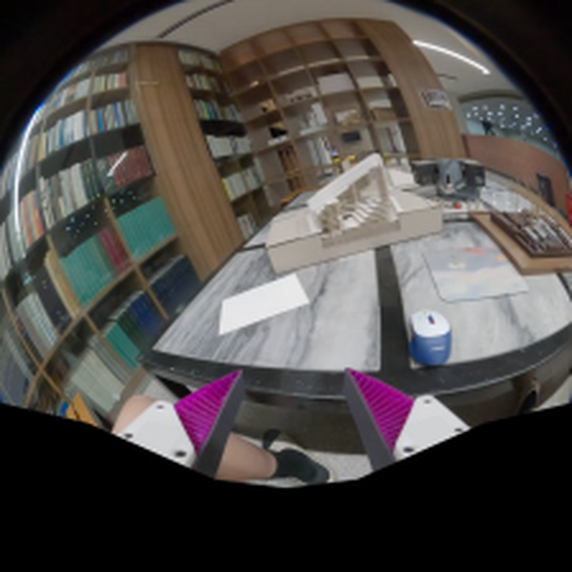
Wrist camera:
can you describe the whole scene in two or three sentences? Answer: it's a fisheye view of a room lined with tall wooden shelves, many of them full of books. a grey marbled table with dark edges holds a pale building-like model, a blank white sheet, a blue and white rounded object and some other items further back. two purple gripper fingers stick up at the bottom, and part of someone's leg with a dark sock shows below the table.
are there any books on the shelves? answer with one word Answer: yes
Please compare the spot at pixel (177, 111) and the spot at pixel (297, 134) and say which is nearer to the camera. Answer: spot at pixel (177, 111)
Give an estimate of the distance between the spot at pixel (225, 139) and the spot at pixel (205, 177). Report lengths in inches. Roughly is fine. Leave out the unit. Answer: 30
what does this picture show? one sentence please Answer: a gripper with purple fingers in front of a grey marbled table that holds a white architectural-looking model, a sheet of paper and a blue and white object, with tall bookshelves behind.
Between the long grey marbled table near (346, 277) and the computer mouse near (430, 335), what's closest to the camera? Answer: computer mouse
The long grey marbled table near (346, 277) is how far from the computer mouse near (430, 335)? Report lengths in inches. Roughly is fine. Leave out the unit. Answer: 11
